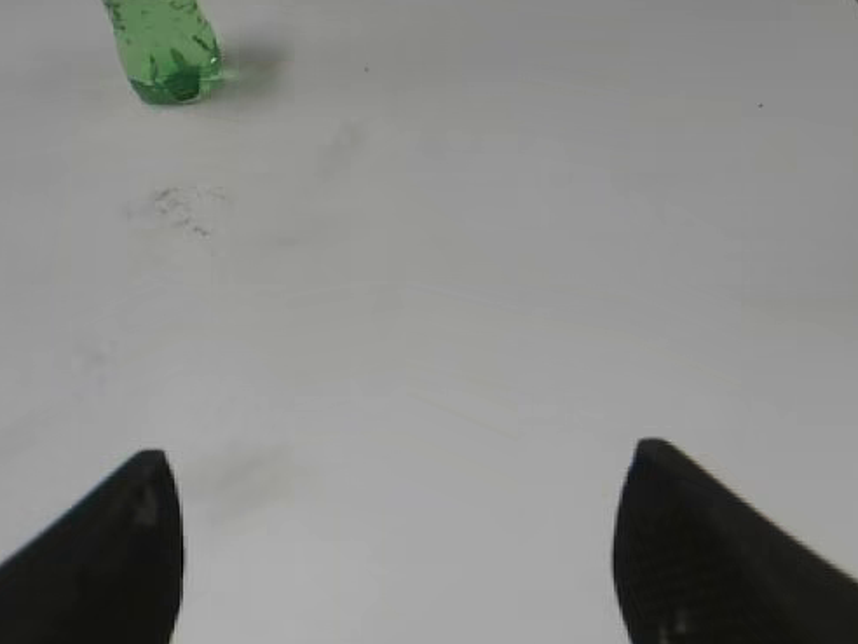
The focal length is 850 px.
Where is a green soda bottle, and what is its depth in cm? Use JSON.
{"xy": [157, 28], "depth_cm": 50.0}
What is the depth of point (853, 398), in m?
0.387
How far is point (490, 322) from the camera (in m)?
0.424
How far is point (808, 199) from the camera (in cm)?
45.8
